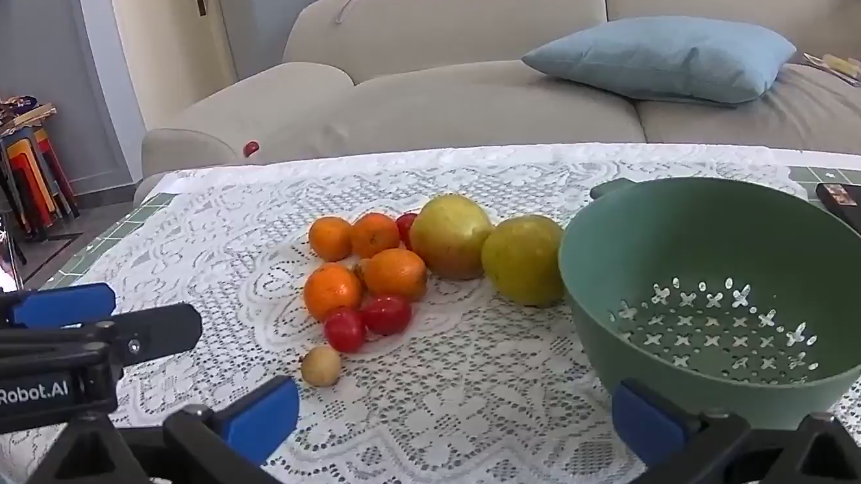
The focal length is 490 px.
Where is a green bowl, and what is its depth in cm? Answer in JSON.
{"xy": [732, 295], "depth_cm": 31.5}
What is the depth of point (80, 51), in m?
1.696
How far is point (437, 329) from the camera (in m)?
0.348
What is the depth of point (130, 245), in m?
0.570
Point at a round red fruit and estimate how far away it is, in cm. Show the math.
Location: (389, 314)
Endpoints: (363, 321), (411, 309)
Size in the image = √((411 - 363)² + (321 - 309)²) = 49 px
Physical size ≈ 3.5 cm
Distance from the camera = focal length · physical size / size in the image = 490 · 3.5 / 49 = 35.0 cm
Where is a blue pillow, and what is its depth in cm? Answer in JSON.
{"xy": [667, 58], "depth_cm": 68.8}
